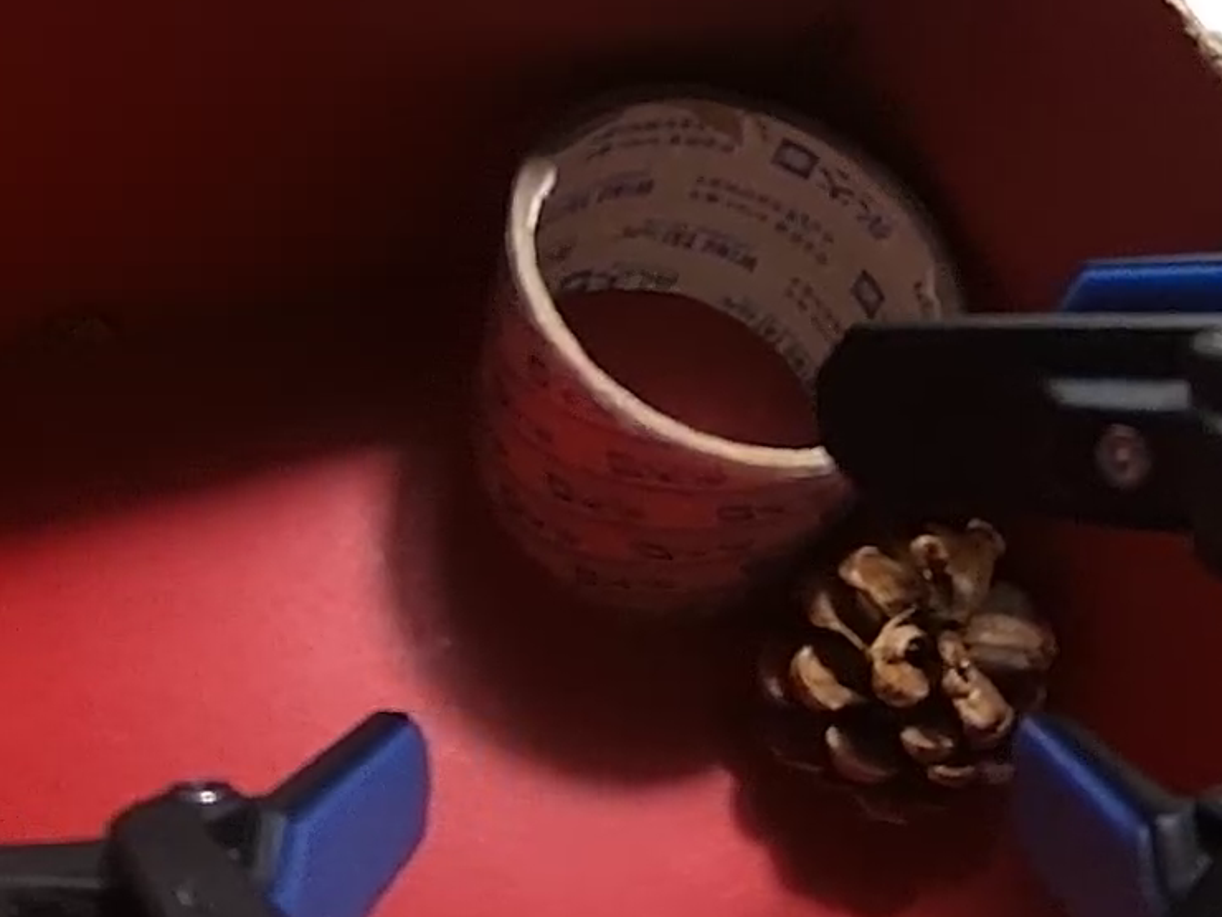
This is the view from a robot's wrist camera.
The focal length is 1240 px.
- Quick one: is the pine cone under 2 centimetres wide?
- Nope
